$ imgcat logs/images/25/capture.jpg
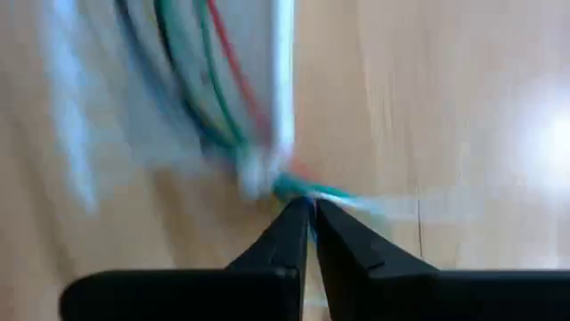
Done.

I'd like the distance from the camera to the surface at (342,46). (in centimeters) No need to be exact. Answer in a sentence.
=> The distance from the camera to the surface at (342,46) comes out to 11cm.
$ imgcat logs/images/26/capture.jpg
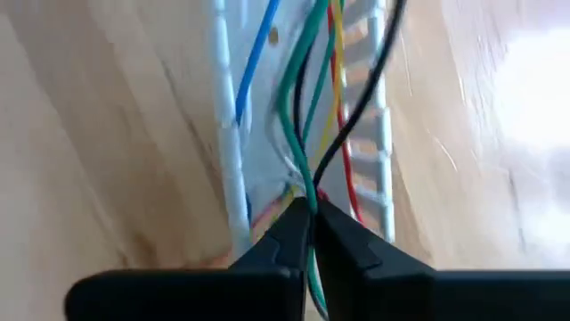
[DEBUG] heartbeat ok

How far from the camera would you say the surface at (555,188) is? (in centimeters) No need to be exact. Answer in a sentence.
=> The distance from the camera to the surface at (555,188) is 16cm.
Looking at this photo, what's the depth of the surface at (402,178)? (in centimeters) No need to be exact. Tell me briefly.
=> The surface at (402,178) sits 14cm from the camera.
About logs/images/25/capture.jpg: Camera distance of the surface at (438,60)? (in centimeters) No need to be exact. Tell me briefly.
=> From the lens, the surface at (438,60) is about 12cm away.
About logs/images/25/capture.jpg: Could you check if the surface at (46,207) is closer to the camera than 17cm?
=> yes
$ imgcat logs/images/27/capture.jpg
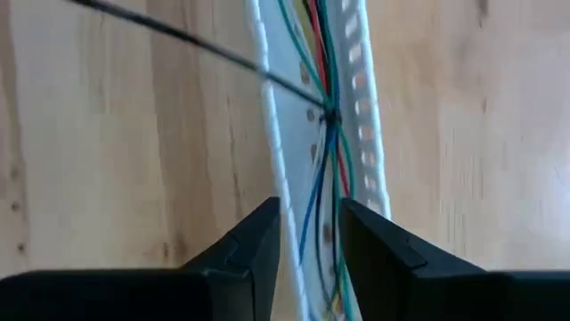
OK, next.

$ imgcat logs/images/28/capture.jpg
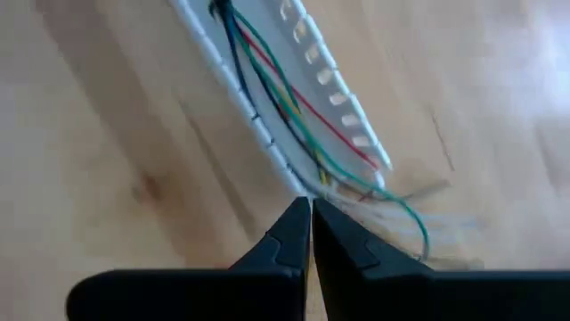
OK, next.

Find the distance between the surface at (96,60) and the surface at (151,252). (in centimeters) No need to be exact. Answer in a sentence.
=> Going straight from the surface at (96,60) to the surface at (151,252) covers 11cm.
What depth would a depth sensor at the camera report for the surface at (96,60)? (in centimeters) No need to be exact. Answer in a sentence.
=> The range from the camera to the surface at (96,60) is 16cm.
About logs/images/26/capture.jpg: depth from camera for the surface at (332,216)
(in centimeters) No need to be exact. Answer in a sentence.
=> The estimated depth of the surface at (332,216) from the camera is 9cm.
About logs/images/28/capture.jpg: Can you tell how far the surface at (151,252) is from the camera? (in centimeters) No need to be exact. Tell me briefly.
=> The depth at the surface at (151,252) is 17cm.
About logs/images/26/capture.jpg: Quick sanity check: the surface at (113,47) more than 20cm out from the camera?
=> no
